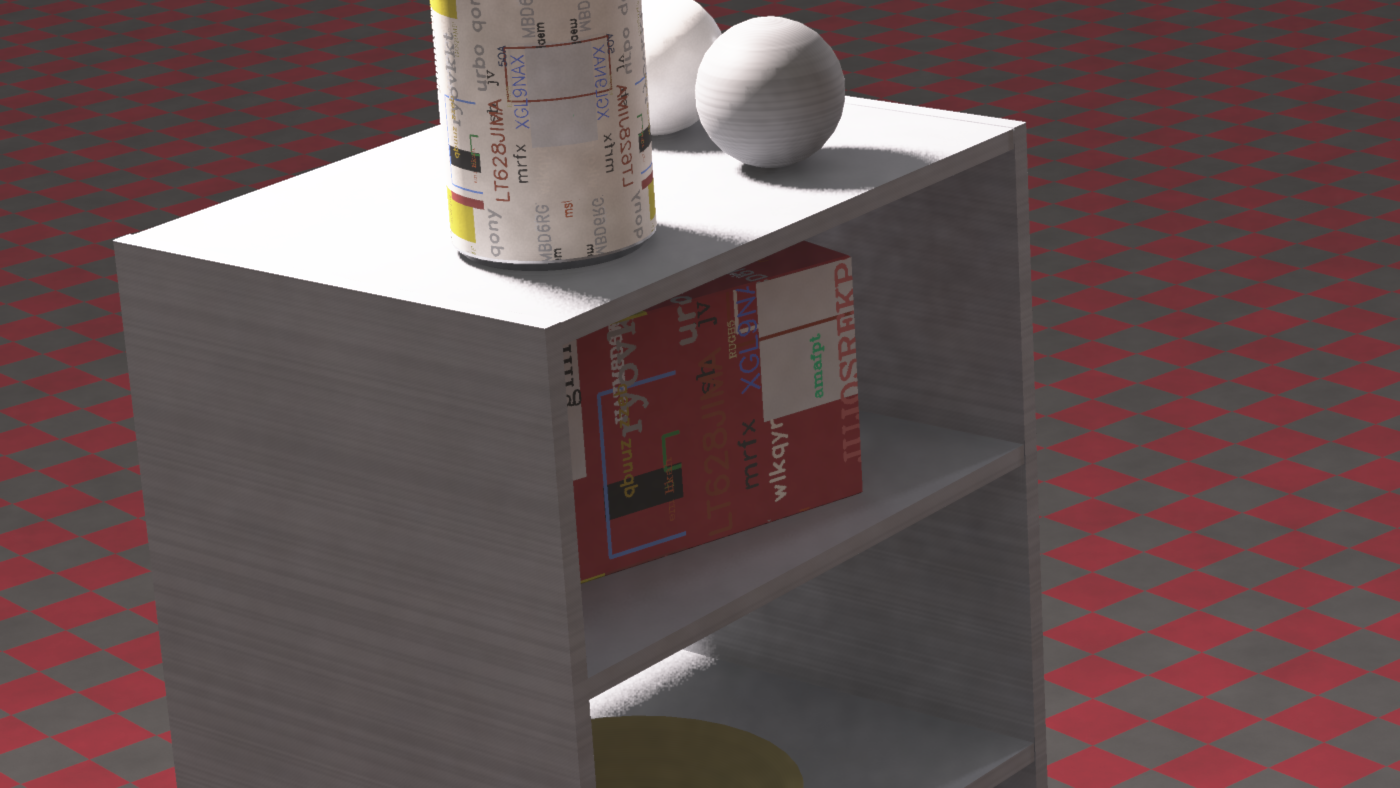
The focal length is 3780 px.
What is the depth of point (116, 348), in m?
2.984
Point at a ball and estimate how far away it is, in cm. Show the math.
Position in the image: (770, 92)
Endpoints: (770, 17), (770, 167)
Size in pixels = 167 - 17 = 150 px
True size ≈ 5.6 cm
Depth = focal length · true size / size in pixels = 3780 · 5.6 / 150 = 141.1 cm
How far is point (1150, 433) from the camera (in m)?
2.661
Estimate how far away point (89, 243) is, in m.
3.263
